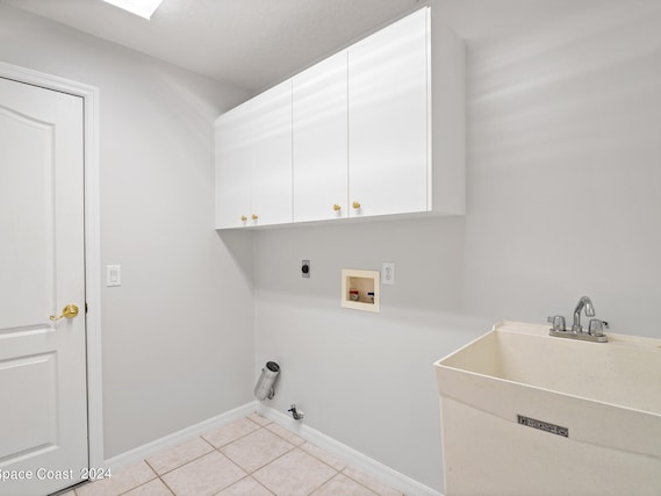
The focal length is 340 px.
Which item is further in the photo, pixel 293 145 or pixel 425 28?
pixel 293 145

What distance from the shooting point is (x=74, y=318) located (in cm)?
179

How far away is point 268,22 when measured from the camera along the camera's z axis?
178 centimetres

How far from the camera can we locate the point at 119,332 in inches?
76.4

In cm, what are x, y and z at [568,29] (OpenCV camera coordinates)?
(88, -81, 131)

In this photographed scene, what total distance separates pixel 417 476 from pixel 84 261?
6.82ft

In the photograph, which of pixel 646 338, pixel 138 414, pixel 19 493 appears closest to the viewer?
pixel 646 338

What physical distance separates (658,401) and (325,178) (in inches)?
55.6

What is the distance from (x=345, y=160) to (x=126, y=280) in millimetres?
1460

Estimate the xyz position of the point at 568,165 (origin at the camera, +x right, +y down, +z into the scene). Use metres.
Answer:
(0.88, -0.31, 1.31)

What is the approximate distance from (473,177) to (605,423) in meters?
1.04

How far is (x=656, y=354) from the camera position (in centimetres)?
106

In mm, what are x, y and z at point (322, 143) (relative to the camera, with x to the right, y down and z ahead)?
(-43, -515, 1680)

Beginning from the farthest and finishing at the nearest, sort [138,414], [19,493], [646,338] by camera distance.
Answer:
[138,414]
[19,493]
[646,338]

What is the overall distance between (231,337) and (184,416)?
581 millimetres

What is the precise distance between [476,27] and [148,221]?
2.01 m

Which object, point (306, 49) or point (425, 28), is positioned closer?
point (425, 28)

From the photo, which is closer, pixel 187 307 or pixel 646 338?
pixel 646 338

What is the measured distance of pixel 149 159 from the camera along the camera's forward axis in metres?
2.06

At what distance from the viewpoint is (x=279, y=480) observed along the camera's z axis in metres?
1.83

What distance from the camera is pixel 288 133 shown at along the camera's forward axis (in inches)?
73.0

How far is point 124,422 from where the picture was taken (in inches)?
77.2

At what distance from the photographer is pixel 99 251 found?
1.85m
